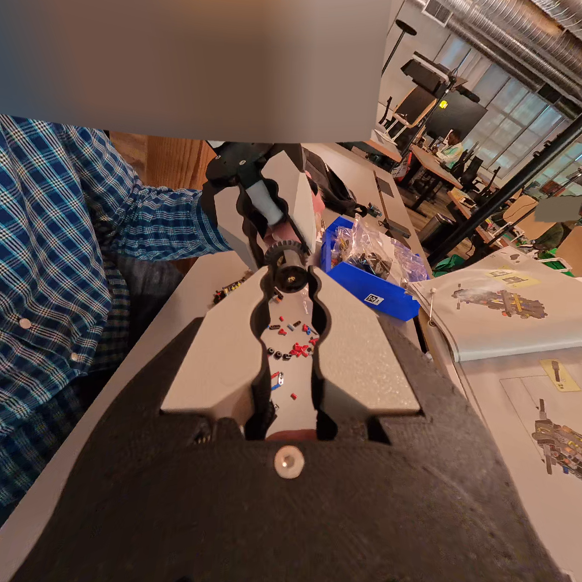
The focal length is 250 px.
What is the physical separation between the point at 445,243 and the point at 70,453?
1337 mm

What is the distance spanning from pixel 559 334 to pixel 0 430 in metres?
0.64

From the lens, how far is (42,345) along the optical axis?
0.26m

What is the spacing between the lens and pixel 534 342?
310mm

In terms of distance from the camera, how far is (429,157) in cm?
445.8

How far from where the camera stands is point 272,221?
23.5 centimetres

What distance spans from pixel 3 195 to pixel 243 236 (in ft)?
0.68

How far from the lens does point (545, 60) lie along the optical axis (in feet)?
14.55

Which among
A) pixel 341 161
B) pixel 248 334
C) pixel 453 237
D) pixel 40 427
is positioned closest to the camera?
pixel 248 334

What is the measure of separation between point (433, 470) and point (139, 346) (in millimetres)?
403

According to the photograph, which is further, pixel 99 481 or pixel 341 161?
pixel 341 161

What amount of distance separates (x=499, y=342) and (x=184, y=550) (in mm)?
405

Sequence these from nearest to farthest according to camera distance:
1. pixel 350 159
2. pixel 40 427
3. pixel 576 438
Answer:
pixel 576 438 → pixel 40 427 → pixel 350 159

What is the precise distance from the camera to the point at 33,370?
0.829 ft

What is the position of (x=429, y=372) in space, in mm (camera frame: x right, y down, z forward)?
(41, 24, 73)

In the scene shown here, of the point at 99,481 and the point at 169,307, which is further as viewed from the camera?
the point at 169,307

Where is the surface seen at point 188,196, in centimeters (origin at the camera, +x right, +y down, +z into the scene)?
(-15.1, -13.9, 36.2)

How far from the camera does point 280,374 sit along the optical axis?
1.378 feet

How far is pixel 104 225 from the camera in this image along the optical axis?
1.220 ft

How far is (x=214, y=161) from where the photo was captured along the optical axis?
0.23 metres

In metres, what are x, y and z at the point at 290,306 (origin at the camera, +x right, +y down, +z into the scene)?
(-0.002, 0.033, 0.535)

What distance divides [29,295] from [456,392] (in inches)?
13.42

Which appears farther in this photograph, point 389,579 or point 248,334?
point 248,334
